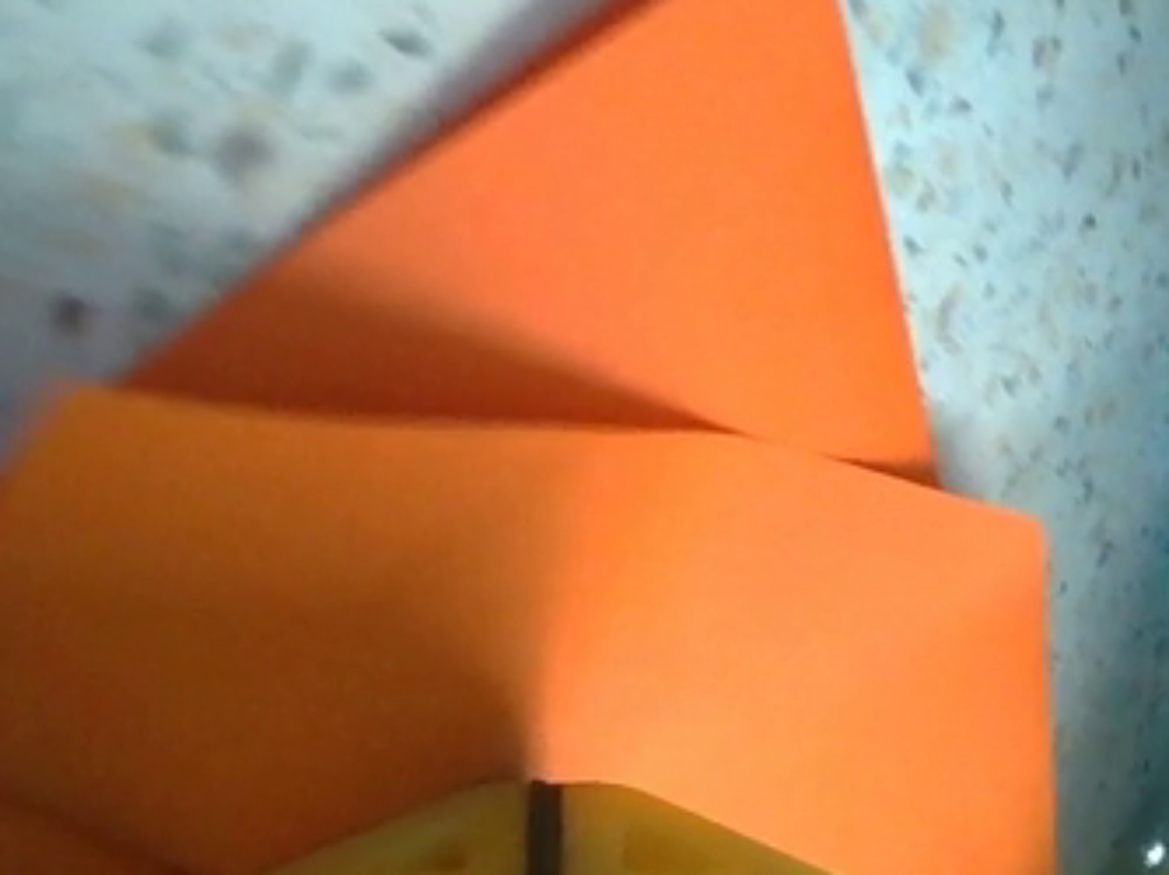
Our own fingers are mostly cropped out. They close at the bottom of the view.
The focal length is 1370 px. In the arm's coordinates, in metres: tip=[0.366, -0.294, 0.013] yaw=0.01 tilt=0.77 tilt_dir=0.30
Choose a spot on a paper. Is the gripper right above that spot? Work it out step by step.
Paper: at (561, 572)
Going straight down, the gripper lands at: (514, 839)
Offset right in the picture ≈ 0.001 m
Offset up in the picture ≈ 0.021 m
Picture right, in the arm's axes = (cos(yaw), sin(yaw)) = (cos(0.01), sin(0.01)) = (1.000, 0.010)
Picture up, in the arm's axes = (-sin(yaw), cos(yaw)) = (-0.010, 1.000)
Move = offset right × picture right + offset up × picture up = 0.001 × (1.000, 0.010) + 0.021 × (-0.010, 1.000) = (0.001, 0.021) m
New position = tip + move = (0.366, -0.294) + (0.001, 0.021) = (0.367, -0.273) m
Length of the move = √(0.001² + 0.021²) = 0.021 m
Lined up (within 0.02 m)? 0.021 ≥ 0.02, so no
